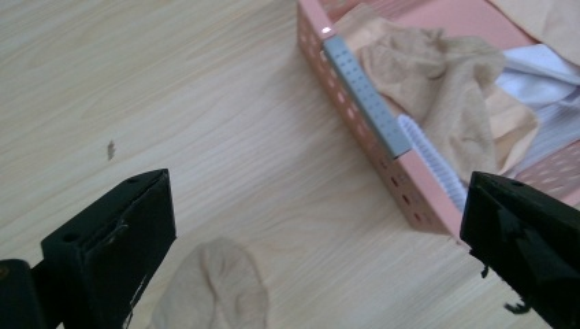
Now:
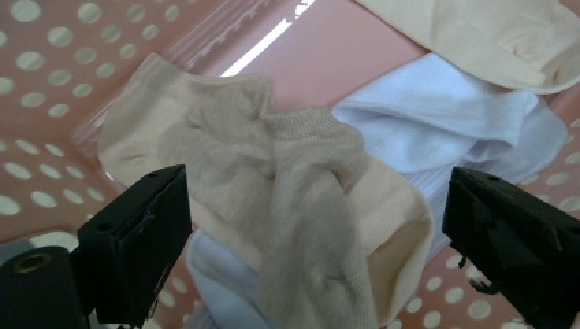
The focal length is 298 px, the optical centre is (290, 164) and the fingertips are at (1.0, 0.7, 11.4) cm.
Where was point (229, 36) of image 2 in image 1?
[407, 6]
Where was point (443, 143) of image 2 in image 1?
[549, 86]
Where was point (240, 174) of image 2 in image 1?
[410, 78]
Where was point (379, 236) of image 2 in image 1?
[499, 131]
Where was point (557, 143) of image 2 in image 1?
out of view
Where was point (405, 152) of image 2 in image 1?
[519, 91]
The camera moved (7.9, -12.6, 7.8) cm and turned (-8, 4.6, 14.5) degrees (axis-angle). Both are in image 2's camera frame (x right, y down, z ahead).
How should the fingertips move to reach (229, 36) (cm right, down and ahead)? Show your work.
In image 1: (407, 6)
Lens distortion: small
With the camera's turn undone = (407, 6) rotated by (8, -4.6, -14.5) degrees = (339, -71)
Disparity in x = 339 - 229 = 110 px
Pixels from centre = 339 - 290 = 49 px
Depth = (focal length * move right - pixels from centre * move ahead) / disparity = (298 * 7.9 - 49 * 7.8) / 110 = (2354.2 - 382.2) / 110 = 1972 / 110 = 17.9 cm
Right of the camera = (x - centre x) * depth / focal length = (229 - 290) * 17.9 / 298 = -3.7 cm
Down from the camera = (y - centre y) * depth / focal length = (36 - 164) * 17.9 / 298 = -7.7 cm
Offset = (right, down, depth) - fingertips = (-3.7, -7.7, 17.9) - (1.0, 0.7, 11.4) = (-4.7, -8.4, 6.5) cm
Would closing now pinch that exact spot? no
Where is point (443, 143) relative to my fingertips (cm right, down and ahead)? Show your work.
In image 1: (549, 86)
Lens distortion: small
With the camera's turn undone = (549, 86) rotated by (8, -4.6, -14.5) degrees = (492, -14)
Disparity in y = -14 - 143 = -157 px
Pixels from centre = -14 - 164 = -178 px
Depth = (focal length * move down - pixels from centre * move ahead) / disparity = (298 * (-12.6) - (-178) * 7.8) / (-157) = (-3754.8 - (-1388.4)) / (-157) = -2366.4 / (-157) = 15.1 cm
Right of the camera = (x - centre x) * depth / focal length = (443 - 290) * 15.1 / 298 = 7.8 cm
Down from the camera = (y - centre y) * depth / focal length = (143 - 164) * 15.1 / 298 = -1.1 cm
Offset = (right, down, depth) - fingertips = (7.8, -1.1, 15.1) - (1.0, 0.7, 11.4) = (6.8, -1.8, 3.7) cm
Would closing now pinch that exact spot? no
